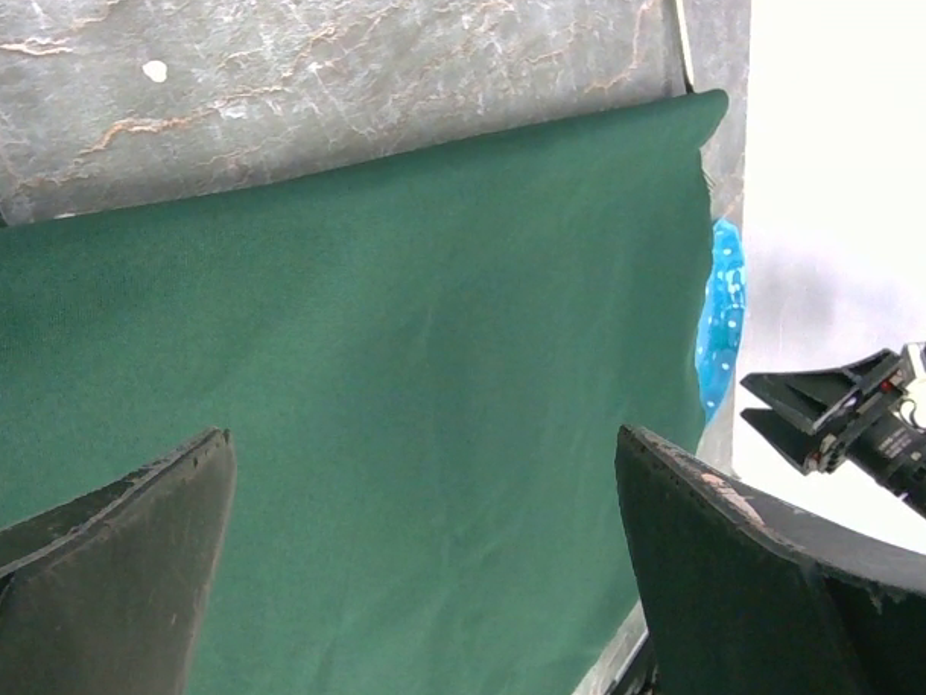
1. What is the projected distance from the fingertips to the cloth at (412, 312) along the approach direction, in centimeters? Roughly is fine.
13 centimetres.
